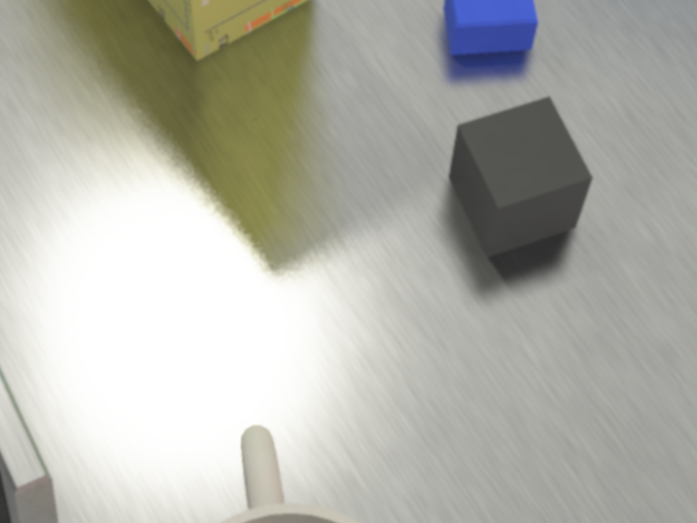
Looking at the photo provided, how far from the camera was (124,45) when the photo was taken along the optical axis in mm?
597

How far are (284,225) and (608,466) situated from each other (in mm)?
147

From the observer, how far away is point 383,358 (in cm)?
53.7

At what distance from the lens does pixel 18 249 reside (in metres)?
0.55

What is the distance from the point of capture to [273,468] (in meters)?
0.44

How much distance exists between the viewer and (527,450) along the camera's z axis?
52.3 centimetres

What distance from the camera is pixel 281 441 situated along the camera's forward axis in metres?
0.52

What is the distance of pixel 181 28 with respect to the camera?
588 millimetres

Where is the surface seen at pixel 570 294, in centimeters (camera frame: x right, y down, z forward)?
(8.1, 1.2, 55.2)

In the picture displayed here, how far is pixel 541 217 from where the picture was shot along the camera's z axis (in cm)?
54.5

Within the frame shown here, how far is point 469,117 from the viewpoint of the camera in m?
0.59

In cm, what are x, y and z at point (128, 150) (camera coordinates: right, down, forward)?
(-8.3, -4.2, 57.4)

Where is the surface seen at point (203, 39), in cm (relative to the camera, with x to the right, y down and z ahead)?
(-5.6, -8.6, 58.5)
